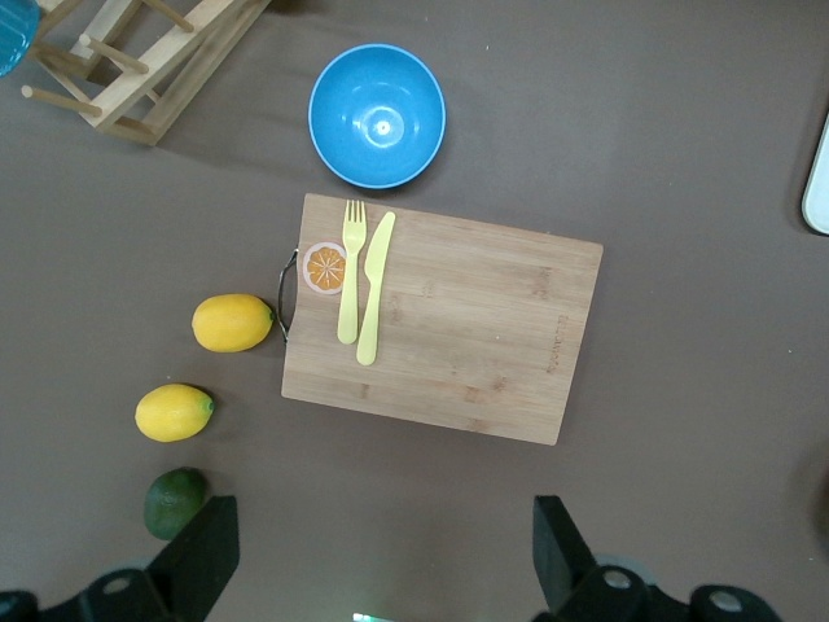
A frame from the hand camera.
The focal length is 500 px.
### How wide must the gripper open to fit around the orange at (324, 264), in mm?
roughly 45mm

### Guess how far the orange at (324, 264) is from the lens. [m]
roughly 0.554m

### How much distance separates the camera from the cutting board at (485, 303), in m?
roughly 0.558m

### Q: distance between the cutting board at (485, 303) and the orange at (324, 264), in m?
roughly 0.183m

